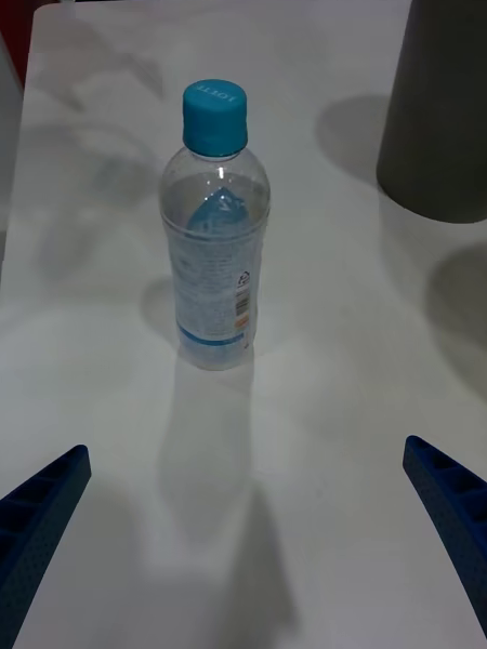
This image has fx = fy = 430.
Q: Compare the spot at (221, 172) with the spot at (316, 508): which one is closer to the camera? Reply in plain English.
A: The spot at (221, 172) is closer.
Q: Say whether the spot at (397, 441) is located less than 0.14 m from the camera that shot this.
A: No.
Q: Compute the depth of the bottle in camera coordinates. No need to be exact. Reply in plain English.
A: The bottle sits about 0.23 m away.
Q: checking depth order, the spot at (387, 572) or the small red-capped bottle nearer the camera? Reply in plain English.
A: No small red-capped bottle in view, so I can't say.
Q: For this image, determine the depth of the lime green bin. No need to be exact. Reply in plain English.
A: I can't tell, because I don't see any lime green bin.
